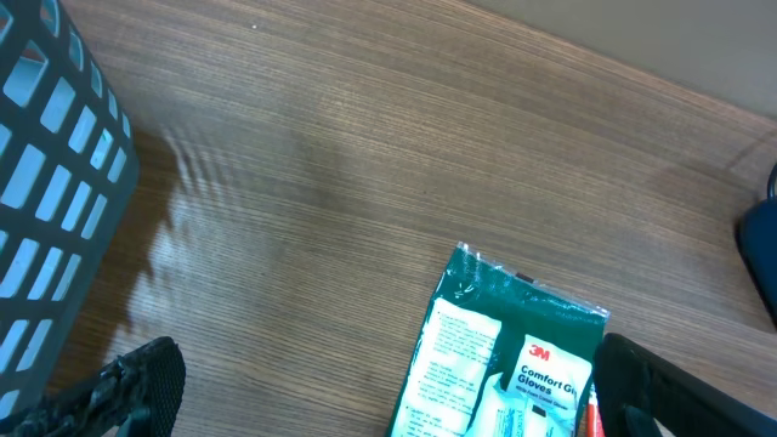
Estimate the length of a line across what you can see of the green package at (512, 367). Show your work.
Actual size ~ 13.3 cm
Edge pixels: (419, 337), (587, 392)
Size in pixels = sqrt((587 - 419)**2 + (392 - 337)**2) = 177 px
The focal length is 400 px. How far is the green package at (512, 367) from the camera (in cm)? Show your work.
Depth = focal length * actual size / size in pixels = 400 * 13.3 / 177 = 30.1 cm
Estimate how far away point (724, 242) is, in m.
0.367
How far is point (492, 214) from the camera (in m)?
0.334
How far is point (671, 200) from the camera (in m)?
0.370
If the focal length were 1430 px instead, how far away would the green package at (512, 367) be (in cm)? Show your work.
Depth = focal length * actual size / size in pixels = 1430 * 13.3 / 177 = 107.5 cm
